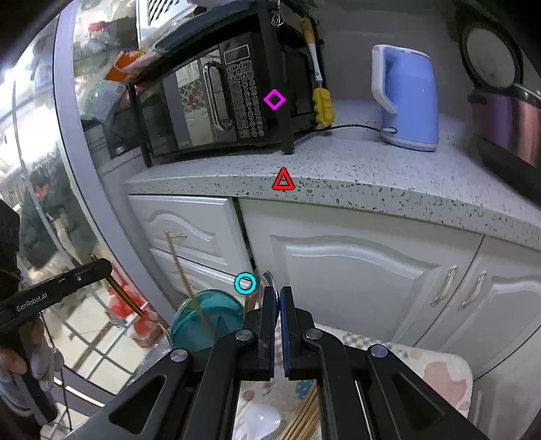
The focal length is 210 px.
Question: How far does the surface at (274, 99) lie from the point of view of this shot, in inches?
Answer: 12.3

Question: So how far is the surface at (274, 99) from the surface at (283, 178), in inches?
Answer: 6.5

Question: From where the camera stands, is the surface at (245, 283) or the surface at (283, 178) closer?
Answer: surface at (283, 178)

